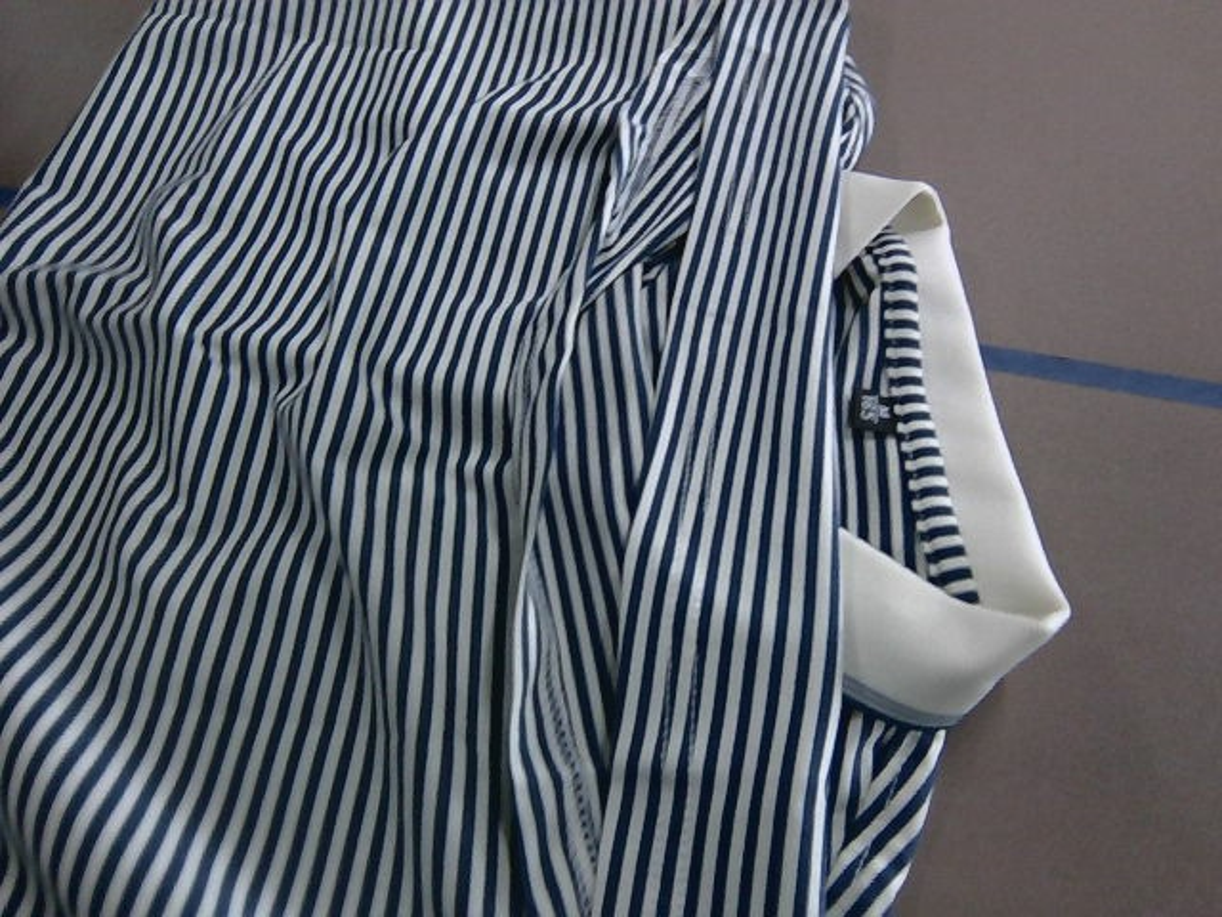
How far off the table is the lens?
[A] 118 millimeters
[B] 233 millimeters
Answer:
B
